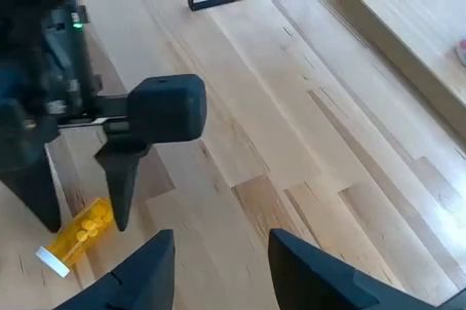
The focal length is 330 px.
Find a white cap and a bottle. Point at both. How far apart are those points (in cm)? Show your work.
White cap: pixel (46, 257), depth ≈ 22.9 cm
Bottle: pixel (78, 236), depth ≈ 24.8 cm
Gap across the image ≈ 1.9 cm
Depth gap = 24.8 - 22.9 = 1.9 cm
Total distance = √(gap across the image² + depth gap²) = √(1.9² + 1.9²) = 2.7 cm
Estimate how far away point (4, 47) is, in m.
0.17
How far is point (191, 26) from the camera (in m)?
0.38
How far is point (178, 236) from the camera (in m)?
0.27
